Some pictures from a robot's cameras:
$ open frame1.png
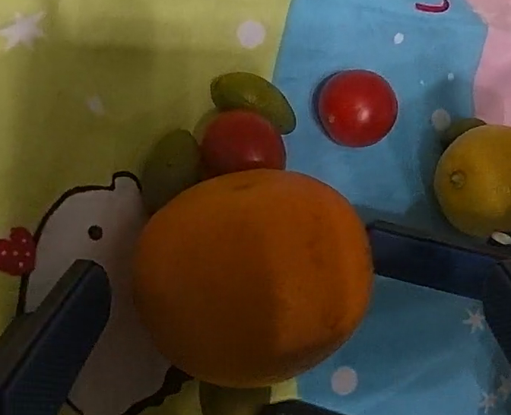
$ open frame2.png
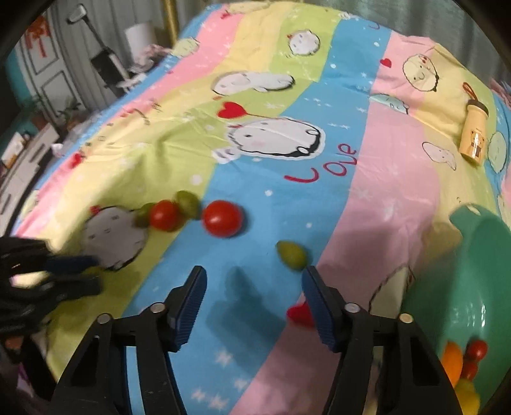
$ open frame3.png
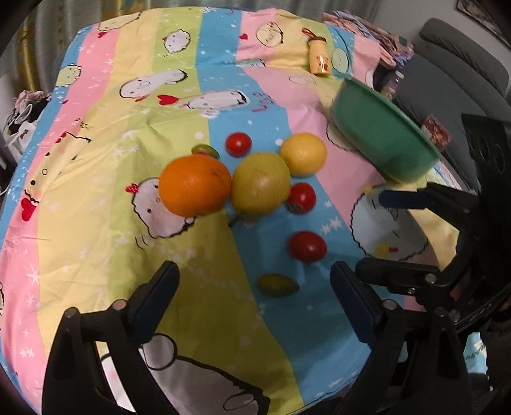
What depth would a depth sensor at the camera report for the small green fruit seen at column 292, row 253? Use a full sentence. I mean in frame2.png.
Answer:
In camera coordinates, the small green fruit seen at column 292, row 253 has a depth of 5.7 inches.
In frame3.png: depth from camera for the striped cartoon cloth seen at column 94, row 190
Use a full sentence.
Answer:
The depth of the striped cartoon cloth seen at column 94, row 190 is 6.5 inches.
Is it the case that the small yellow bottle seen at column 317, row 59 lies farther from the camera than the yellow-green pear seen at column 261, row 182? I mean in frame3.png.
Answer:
Yes
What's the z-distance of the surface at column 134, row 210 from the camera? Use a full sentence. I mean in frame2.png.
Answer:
The surface at column 134, row 210 lies at roughly 7.0 inches from the camera.
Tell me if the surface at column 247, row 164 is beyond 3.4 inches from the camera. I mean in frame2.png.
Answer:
Yes
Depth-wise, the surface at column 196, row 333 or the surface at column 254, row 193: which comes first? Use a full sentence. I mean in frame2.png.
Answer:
Comparing the surface at column 196, row 333 with the surface at column 254, row 193, the nearer to the camera is the surface at column 196, row 333.
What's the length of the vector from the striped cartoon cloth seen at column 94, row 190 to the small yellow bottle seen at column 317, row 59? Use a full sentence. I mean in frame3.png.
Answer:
The vector from the striped cartoon cloth seen at column 94, row 190 to the small yellow bottle seen at column 317, row 59 has a length of 25.6 inches.
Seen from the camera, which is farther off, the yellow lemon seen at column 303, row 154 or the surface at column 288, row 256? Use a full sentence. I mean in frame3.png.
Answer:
Of the yellow lemon seen at column 303, row 154 and the surface at column 288, row 256, the one sitting further away is the yellow lemon seen at column 303, row 154.
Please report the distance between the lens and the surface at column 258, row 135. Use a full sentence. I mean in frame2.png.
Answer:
The surface at column 258, row 135 has a depth from the camera of 8.1 inches.
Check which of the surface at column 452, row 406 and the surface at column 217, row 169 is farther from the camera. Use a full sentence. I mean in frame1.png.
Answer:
For the surface at column 452, row 406 versus the surface at column 217, row 169, the deeper object is the surface at column 452, row 406.
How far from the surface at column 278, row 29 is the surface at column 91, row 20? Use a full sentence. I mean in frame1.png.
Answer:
The straight-line distance between the surface at column 91, row 20 and the surface at column 278, row 29 is 2.9 inches.
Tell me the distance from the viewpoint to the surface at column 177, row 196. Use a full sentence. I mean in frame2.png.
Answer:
The distance from the camera to the surface at column 177, row 196 is 7.0 inches.
